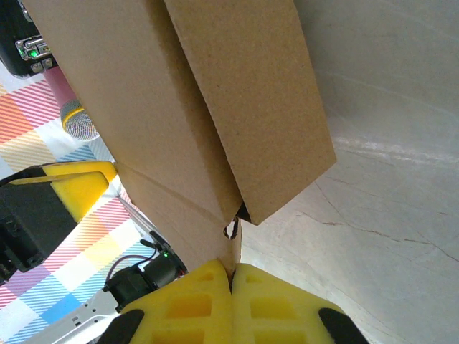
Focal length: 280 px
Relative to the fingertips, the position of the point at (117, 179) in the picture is higher.
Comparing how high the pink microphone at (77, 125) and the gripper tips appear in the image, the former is higher.
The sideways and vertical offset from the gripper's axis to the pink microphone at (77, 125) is 19.2 centimeters left and 3.0 centimeters down.
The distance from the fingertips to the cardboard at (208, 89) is 6.1 centimeters.
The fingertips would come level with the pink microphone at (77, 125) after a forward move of 27.6 centimeters.
